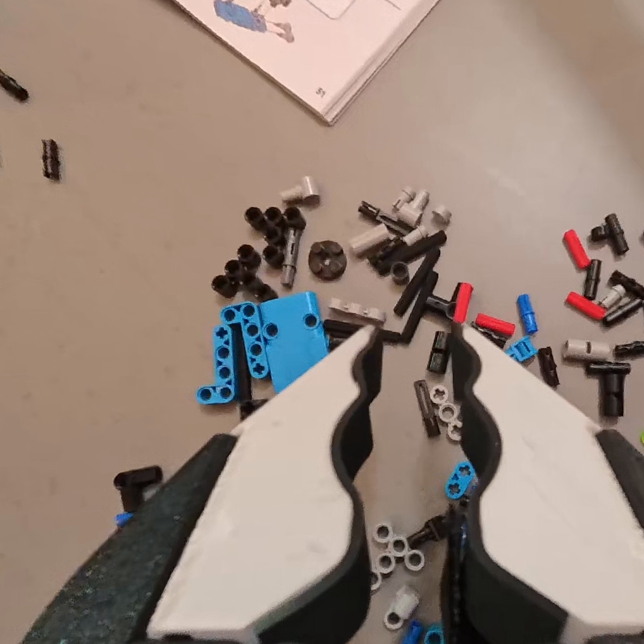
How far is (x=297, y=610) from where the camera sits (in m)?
0.063

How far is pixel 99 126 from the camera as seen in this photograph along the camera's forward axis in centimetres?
25.7

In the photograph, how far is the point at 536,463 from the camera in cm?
7.9

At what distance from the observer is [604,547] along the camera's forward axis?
62 millimetres

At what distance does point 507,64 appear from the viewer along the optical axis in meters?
0.218

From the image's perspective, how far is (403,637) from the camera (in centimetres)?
18.3

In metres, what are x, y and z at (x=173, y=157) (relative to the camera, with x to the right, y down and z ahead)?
(-0.059, -0.067, 0.246)

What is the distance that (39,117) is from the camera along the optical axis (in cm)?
26.4

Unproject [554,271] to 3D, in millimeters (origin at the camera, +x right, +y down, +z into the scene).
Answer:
(95, -20, 197)

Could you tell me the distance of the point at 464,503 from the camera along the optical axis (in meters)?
0.185

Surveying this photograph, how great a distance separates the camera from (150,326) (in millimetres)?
233

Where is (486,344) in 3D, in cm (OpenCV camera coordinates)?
(4.0, 0.6, 11.6)
